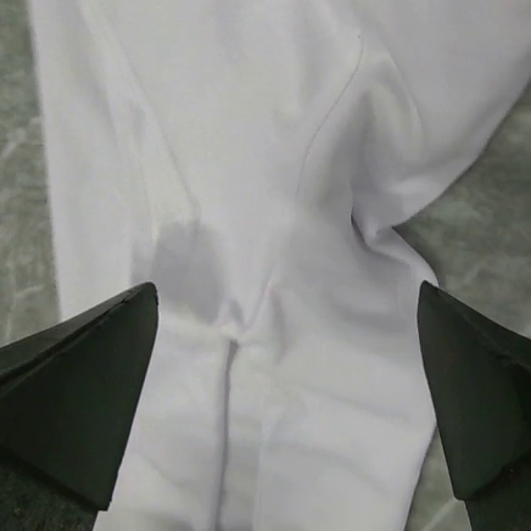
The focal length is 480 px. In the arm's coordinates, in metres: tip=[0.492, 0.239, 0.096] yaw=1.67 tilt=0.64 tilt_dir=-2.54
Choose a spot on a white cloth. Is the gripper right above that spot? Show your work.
White cloth: pixel (258, 105)
Going straight down, the gripper lands at: (350, 226)
Offset right in the image ≈ -0.044 m
Offset up in the image ≈ 0.053 m
Image right, in the arm's axes = (cos(yaw), sin(yaw)) = (cos(1.67), sin(1.67)) = (-0.099, 0.995)
Image up, in the arm's axes = (-sin(yaw), cos(yaw)) = (-0.995, -0.099)
Move = offset right · image right + offset up · image up = -0.044 · (-0.099, 0.995) + 0.053 · (-0.995, -0.099) = (-0.048, -0.049) m
New position = tip + move = (0.492, 0.239) + (-0.048, -0.049) = (0.444, 0.190) m
Distance to move = √((-0.048)² + (-0.049)²) = 0.069 m
Lined up (within 0.02 m)? 0.069 ≥ 0.02, so no
